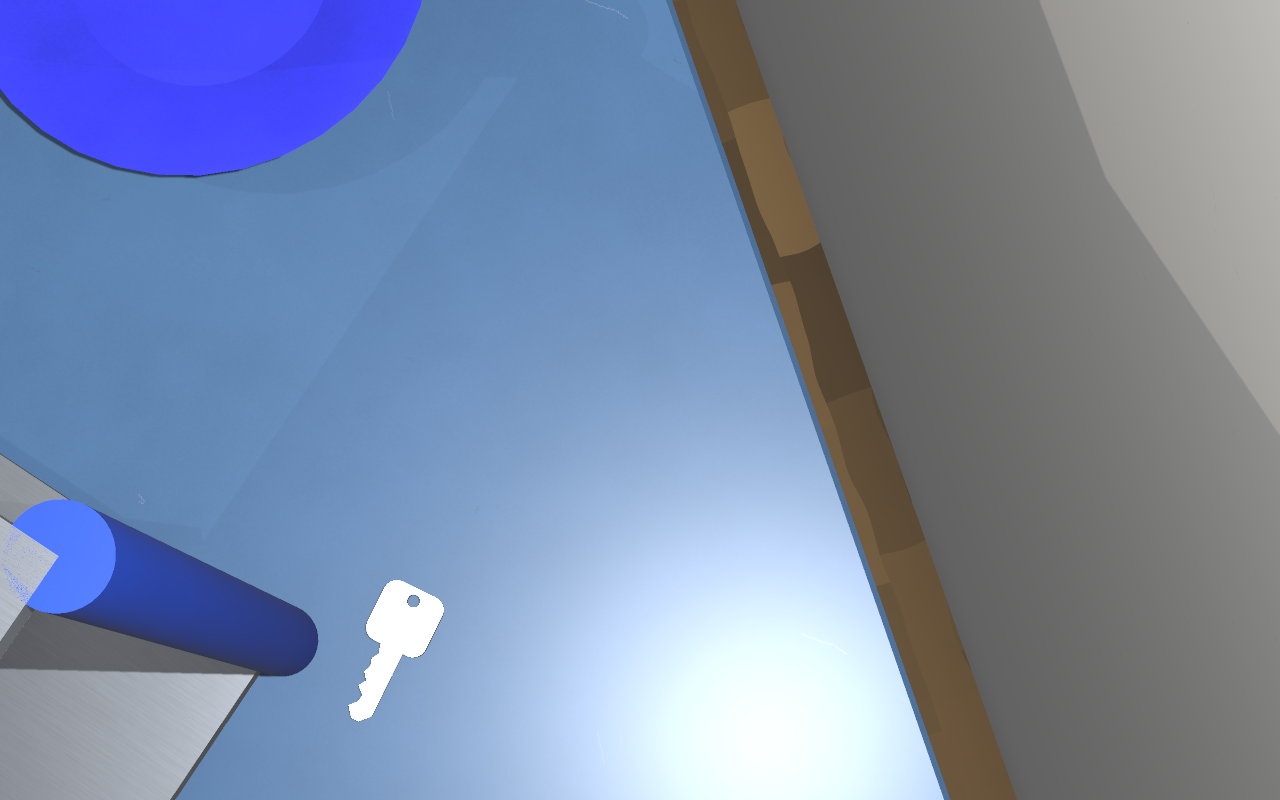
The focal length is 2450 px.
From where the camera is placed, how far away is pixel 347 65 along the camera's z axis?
2.482 feet

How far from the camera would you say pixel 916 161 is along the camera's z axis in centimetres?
121.5

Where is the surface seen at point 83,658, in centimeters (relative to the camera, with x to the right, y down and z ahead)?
(-16.7, 7.8, 73.5)

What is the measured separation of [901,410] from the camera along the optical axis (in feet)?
5.056

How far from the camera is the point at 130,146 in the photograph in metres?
0.751

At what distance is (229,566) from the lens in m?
0.747

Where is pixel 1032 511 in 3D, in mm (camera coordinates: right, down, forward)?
(195, 55, 1214)

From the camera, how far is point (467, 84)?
2.527 ft

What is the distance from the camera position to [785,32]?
4.936 feet

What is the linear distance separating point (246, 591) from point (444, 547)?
0.131m

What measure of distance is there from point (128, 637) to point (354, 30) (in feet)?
0.653

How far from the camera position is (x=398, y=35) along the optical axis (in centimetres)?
75.3

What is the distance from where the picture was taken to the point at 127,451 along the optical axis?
753 mm

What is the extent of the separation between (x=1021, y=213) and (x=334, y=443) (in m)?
0.379

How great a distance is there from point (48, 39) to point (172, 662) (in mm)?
198

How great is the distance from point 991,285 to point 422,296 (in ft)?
1.434

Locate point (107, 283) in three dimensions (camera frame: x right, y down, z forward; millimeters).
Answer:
(-166, -36, 761)

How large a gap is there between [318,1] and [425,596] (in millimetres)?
191
